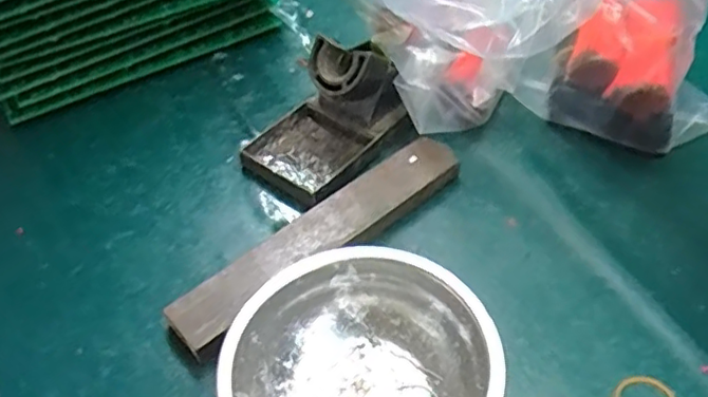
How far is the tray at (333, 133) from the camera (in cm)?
43.9
